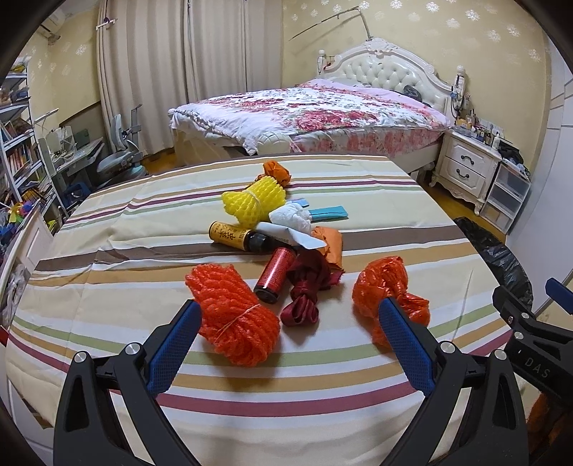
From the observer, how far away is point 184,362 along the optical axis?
0.146 m

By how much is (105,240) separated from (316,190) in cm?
34.8

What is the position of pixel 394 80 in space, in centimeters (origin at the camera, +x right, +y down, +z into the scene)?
(108.5, -164.3, 161.9)

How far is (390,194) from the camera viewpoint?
321 mm

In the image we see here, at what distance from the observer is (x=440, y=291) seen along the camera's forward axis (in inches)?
7.40

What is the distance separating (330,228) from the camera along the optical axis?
246 mm

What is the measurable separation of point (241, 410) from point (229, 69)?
10.337ft

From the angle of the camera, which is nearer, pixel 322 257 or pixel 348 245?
pixel 322 257

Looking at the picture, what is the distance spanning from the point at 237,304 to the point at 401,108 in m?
1.676

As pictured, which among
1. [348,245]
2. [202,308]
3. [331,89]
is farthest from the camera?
[331,89]

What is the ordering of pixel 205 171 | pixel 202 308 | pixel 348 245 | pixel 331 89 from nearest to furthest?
1. pixel 202 308
2. pixel 348 245
3. pixel 205 171
4. pixel 331 89

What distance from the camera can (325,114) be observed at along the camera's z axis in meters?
0.742

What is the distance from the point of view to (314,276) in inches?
7.40

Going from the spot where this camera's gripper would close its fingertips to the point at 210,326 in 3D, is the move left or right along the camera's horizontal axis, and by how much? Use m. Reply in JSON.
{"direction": "left", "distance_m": 0.054}

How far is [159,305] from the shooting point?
0.185 m

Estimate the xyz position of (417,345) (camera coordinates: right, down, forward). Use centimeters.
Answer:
(5.2, 4.2, 7.1)

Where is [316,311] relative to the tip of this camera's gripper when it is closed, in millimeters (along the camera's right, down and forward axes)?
(23, 24, 44)

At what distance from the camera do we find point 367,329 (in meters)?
0.169

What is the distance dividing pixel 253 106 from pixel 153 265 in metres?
1.008

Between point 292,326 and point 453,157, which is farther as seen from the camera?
point 453,157

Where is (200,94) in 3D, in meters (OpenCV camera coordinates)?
(-1.094, -1.807, 2.114)

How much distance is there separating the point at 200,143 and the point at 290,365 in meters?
1.278

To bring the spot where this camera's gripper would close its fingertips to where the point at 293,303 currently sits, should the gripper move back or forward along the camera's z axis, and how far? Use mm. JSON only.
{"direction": "forward", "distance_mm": 36}

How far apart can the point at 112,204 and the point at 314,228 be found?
413 millimetres

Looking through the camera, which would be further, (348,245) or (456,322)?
(348,245)

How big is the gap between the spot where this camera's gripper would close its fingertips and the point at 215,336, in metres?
0.057

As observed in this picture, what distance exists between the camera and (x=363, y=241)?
24.5 cm
